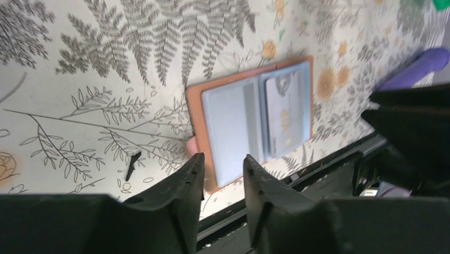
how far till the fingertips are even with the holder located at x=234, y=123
59 millimetres
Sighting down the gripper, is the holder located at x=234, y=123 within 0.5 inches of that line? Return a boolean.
False
